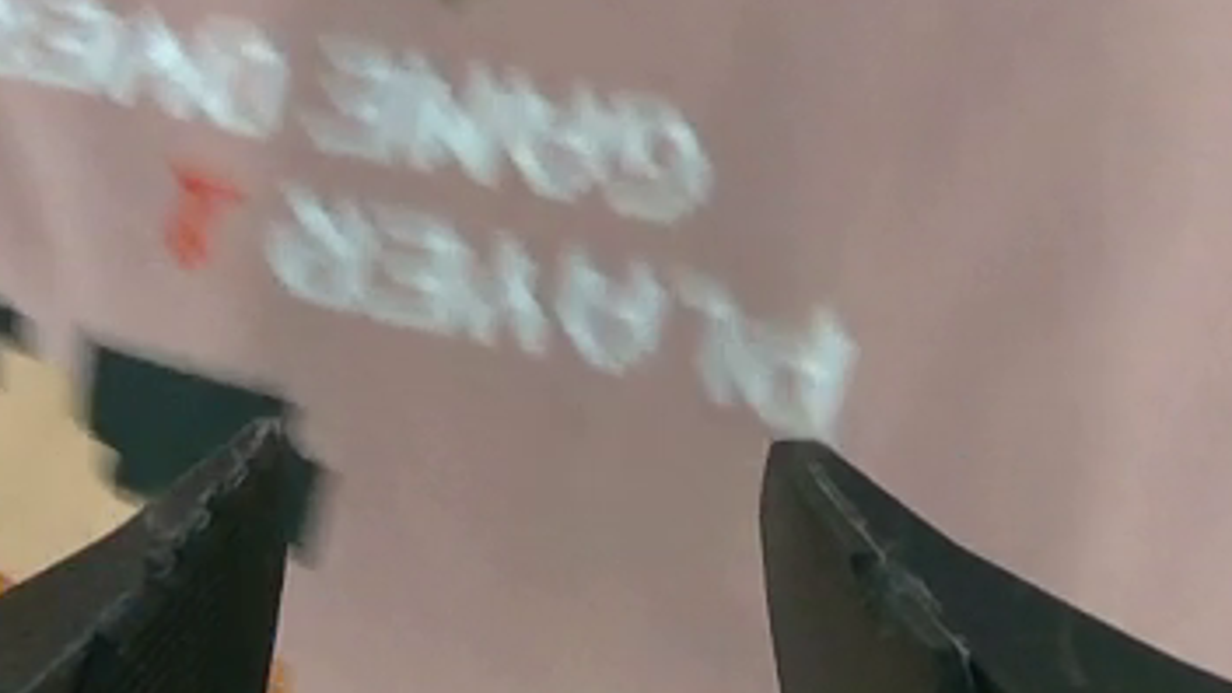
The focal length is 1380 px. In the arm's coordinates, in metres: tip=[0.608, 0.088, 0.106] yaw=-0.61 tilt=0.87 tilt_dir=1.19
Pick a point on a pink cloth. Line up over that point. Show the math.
Pink cloth: pixel (1034, 1)
Going straight down, the gripper lands at: (663, 393)
Offset right in the picture ≈ 0.057 m
Offset up in the picture ≈ 0.061 m
Picture right, in the arm's axes = (cos(yaw), sin(yaw)) = (cos(-0.61), sin(-0.61)) = (0.820, -0.573)
Picture up, in the arm's axes = (-sin(yaw), cos(yaw)) = (0.573, 0.820)
Move = offset right × picture right + offset up × picture up = 0.057 × (0.820, -0.573) + 0.061 × (0.573, 0.820) = (0.082, 0.017) m
New position = tip + move = (0.608, 0.088) + (0.082, 0.017) = (0.690, 0.105) m
Length of the move = √(0.082² + 0.017²) = 0.084 m
Lined up already (within 0.02 m)? 0.084 ≥ 0.02, so no
